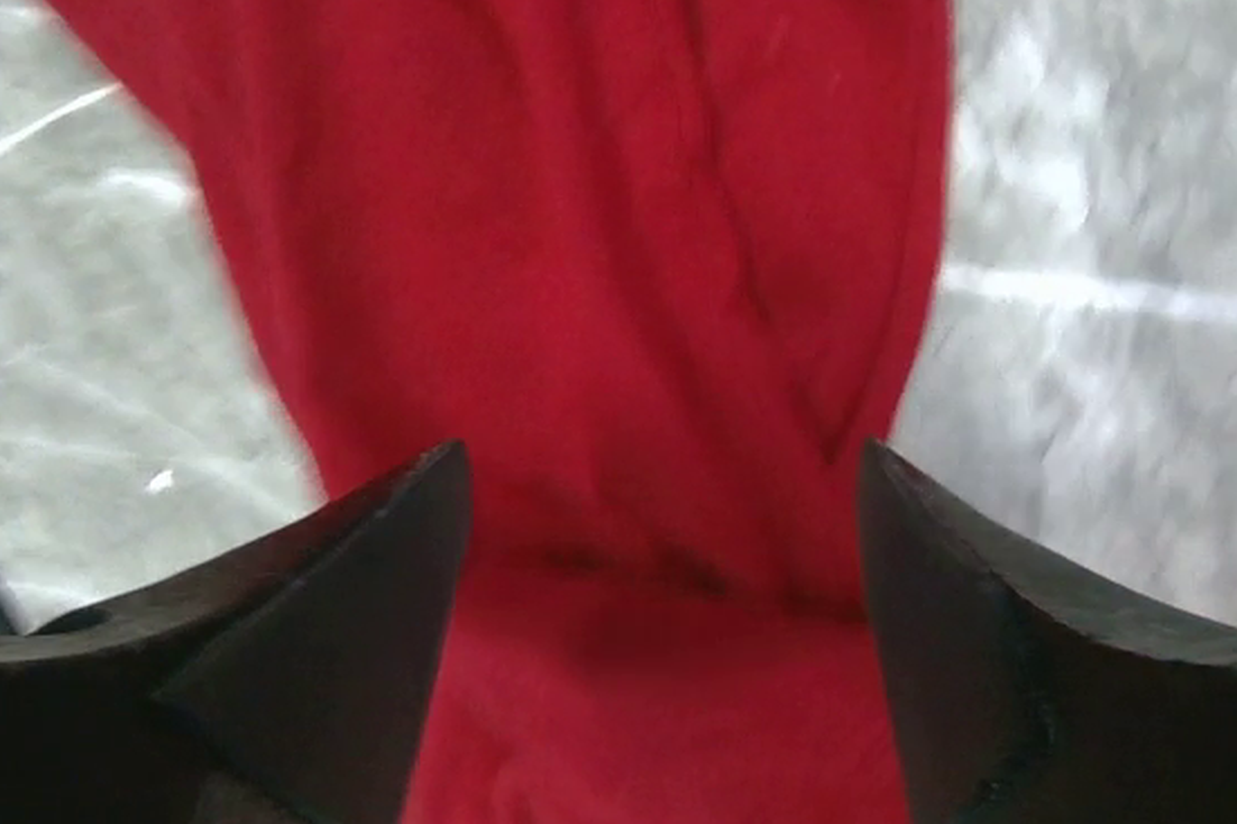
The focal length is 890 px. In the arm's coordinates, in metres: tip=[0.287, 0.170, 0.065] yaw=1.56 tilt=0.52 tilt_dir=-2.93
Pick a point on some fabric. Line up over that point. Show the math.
Fabric: pixel (553, 108)
Going straight down, the gripper lands at: (694, 360)
Error right in the picture ≈ -0.029 m
Error up in the picture ≈ 0.053 m
Picture right, in the arm's axes = (cos(yaw), sin(yaw)) = (cos(1.56), sin(1.56)) = (0.011, 1.000)
Picture up, in the arm's axes = (-sin(yaw), cos(yaw)) = (-1.000, 0.011)
Move = error right × picture right + error up × picture up = -0.029 × (0.011, 1.000) + 0.053 × (-1.000, 0.011) = (-0.053, -0.028) m
Target = tip + move = (0.287, 0.170) + (-0.053, -0.028) = (0.234, 0.142) m
Distance to move = √((-0.053)² + (-0.028)²) = 0.060 m
Lined up before the move (within 0.02 m)? 0.060 ≥ 0.02, so no
